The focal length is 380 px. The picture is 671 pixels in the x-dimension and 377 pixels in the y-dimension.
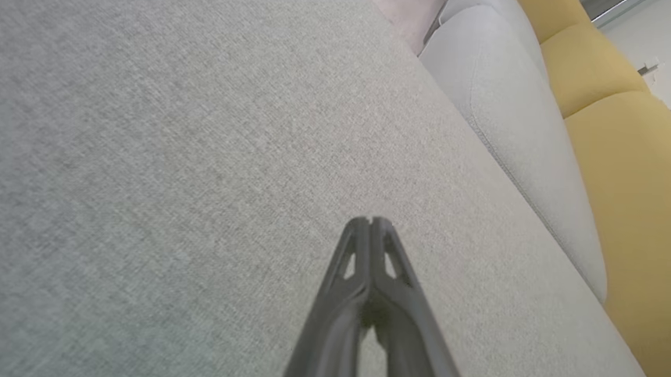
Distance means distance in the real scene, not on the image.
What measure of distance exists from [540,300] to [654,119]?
1.279 meters

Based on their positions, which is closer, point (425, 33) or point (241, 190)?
point (241, 190)

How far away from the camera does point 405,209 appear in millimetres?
236

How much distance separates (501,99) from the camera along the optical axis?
72.1 centimetres

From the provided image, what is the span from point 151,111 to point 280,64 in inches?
3.34

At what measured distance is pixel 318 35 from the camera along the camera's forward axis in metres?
0.261

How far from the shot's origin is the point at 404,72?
0.342 metres

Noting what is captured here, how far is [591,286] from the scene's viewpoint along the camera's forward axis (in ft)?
2.319

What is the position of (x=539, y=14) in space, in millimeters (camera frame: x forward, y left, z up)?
(2441, -1359, 1168)

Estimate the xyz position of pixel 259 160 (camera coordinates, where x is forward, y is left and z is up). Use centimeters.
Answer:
(17.8, 3.4, 1.3)

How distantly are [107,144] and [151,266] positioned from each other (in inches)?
1.81

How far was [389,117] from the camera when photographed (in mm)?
276

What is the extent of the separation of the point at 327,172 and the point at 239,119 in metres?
0.052

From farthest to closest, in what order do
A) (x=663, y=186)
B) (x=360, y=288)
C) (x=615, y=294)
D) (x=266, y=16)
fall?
(x=663, y=186) → (x=615, y=294) → (x=266, y=16) → (x=360, y=288)

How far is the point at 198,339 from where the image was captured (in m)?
0.134

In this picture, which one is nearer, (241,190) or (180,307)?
(180,307)

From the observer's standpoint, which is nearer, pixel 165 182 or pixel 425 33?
pixel 165 182

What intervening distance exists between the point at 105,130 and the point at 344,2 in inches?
9.65

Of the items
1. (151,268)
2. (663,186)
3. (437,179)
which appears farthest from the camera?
(663,186)

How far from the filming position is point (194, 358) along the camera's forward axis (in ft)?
0.429

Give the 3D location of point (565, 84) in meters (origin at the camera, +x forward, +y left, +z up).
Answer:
(1.747, -1.108, 0.503)

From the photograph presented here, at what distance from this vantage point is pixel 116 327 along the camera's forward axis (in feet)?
0.398
